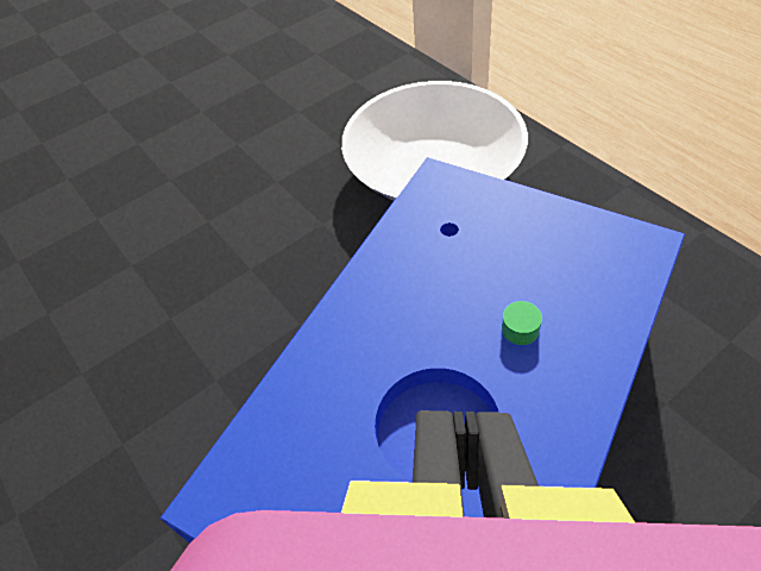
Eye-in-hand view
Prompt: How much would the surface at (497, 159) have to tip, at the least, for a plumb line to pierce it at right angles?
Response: 40 deg.

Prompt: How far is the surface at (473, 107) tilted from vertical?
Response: 38 deg.

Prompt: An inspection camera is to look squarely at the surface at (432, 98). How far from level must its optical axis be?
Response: 35 deg.

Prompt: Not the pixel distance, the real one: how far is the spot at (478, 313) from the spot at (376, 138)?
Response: 0.194 meters.

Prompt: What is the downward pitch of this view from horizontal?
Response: 52 deg.

